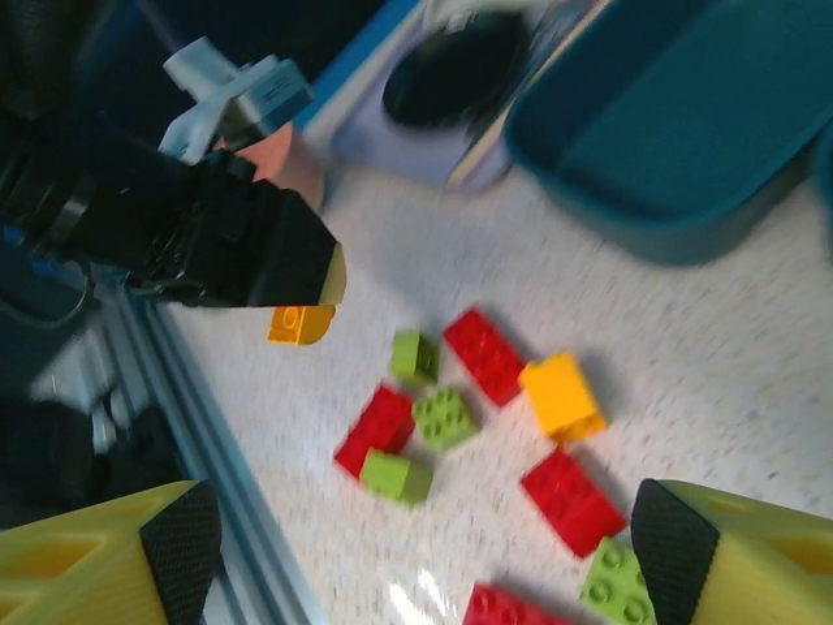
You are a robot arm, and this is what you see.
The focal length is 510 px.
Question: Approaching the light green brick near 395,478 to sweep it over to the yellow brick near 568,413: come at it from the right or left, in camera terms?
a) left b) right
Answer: a) left

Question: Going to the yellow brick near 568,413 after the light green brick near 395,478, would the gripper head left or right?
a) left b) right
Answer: b) right

